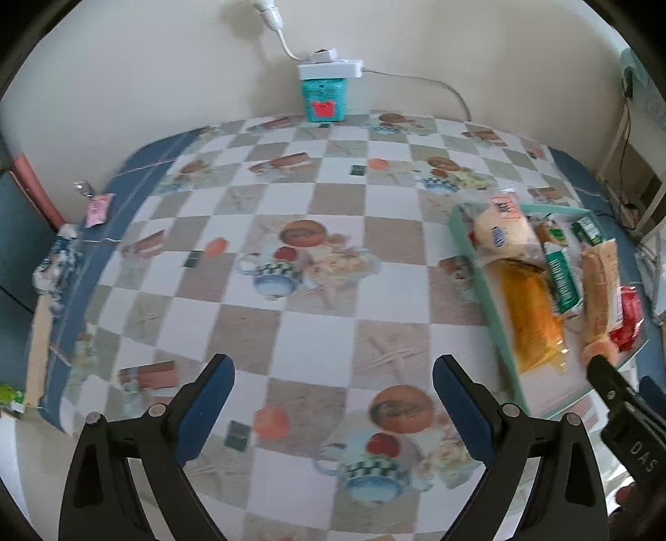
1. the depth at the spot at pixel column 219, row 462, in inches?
The spot at pixel column 219, row 462 sits about 6.3 in away.
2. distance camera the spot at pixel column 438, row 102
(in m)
0.399 m, roughly.
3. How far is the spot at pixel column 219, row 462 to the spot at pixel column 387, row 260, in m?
Somewhere around 0.244 m.
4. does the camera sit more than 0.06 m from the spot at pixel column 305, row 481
yes
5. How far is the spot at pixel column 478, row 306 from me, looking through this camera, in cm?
Roughly 21.6 cm.
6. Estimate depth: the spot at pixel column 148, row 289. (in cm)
Roughly 25.4 cm from the viewpoint.
